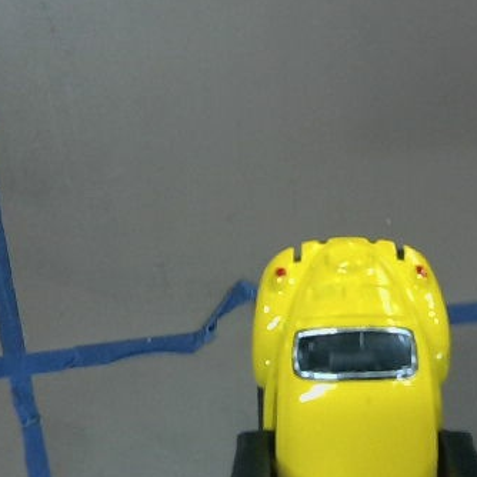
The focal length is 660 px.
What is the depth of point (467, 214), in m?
0.287
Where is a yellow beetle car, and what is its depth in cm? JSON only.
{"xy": [350, 319], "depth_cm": 15.3}
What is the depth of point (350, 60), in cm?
27.5
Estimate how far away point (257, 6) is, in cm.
27.0
